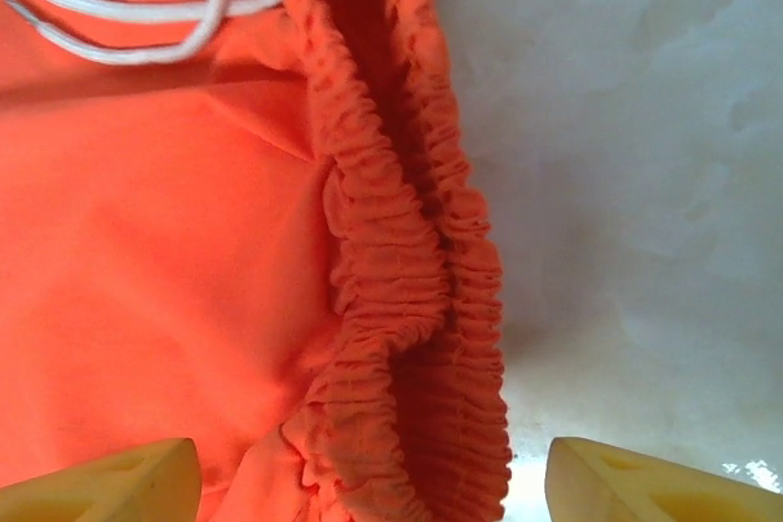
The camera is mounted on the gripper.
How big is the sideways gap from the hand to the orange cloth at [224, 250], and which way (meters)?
0.045 m to the left
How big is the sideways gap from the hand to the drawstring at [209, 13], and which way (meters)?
0.046 m to the left
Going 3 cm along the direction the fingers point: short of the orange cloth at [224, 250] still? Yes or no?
yes
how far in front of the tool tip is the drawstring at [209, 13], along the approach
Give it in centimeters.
9.5 cm
